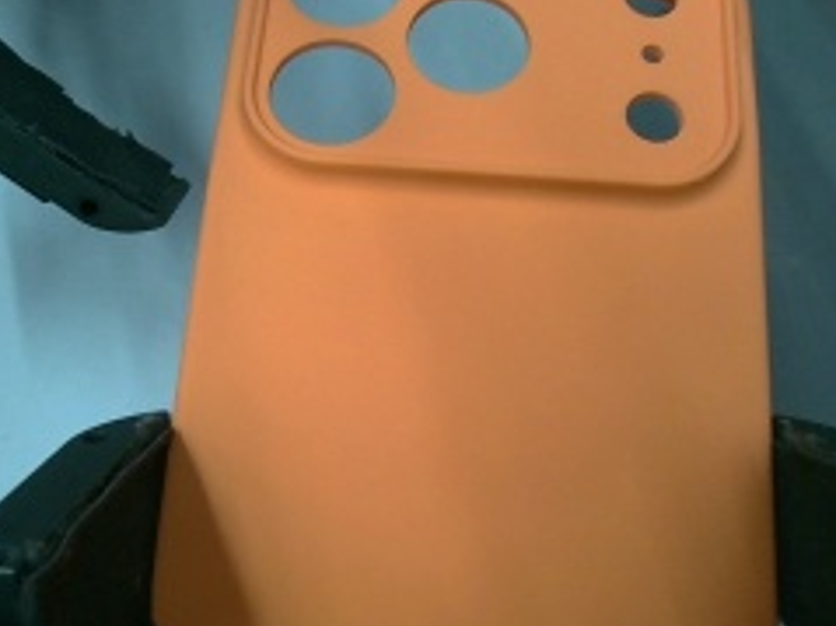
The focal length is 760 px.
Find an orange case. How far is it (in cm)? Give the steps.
Position in the image: (466, 561)
Edges: (180, 398), (767, 398)
Size in pixels = 767 - 180 = 587 px
True size ≈ 6.3 cm
Distance = focal length * true size / size in pixels = 760 * 6.3 / 587 = 8.2 cm
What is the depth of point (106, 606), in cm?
7.0
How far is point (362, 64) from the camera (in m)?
0.189
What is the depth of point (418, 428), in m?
0.080
